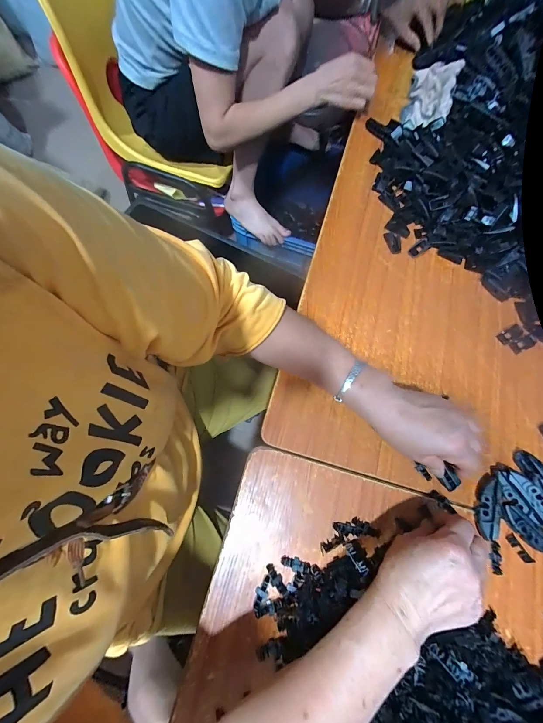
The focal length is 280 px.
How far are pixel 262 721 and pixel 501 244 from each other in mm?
643

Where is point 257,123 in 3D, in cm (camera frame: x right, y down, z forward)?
(-2.6, -45.8, 54.1)

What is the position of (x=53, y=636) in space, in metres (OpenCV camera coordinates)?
(-0.143, 0.180, 0.184)

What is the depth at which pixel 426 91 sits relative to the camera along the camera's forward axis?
58.5 cm

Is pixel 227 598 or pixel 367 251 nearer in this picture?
pixel 227 598

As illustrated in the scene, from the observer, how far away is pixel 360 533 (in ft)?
1.119

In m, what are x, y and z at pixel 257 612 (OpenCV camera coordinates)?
(-0.015, 0.278, 0.311)

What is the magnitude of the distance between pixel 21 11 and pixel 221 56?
1.988 m

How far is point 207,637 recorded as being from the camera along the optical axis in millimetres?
311

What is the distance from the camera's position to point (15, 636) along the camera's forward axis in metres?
0.168

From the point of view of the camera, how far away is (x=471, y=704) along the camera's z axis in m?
0.275

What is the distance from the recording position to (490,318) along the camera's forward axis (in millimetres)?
447

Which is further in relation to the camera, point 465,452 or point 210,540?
point 210,540

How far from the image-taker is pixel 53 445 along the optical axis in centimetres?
18.0

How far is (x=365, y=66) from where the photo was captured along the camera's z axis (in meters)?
0.497

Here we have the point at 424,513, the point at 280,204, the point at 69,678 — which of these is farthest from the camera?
the point at 280,204

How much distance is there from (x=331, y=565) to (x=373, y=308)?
0.350 m

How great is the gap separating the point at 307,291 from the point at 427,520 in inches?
13.60

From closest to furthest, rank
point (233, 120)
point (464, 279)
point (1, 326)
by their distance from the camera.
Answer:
point (1, 326) → point (464, 279) → point (233, 120)

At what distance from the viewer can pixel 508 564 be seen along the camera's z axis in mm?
341

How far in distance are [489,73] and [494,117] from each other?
4.04 inches

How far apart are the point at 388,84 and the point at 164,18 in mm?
449

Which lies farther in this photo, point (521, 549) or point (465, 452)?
point (521, 549)
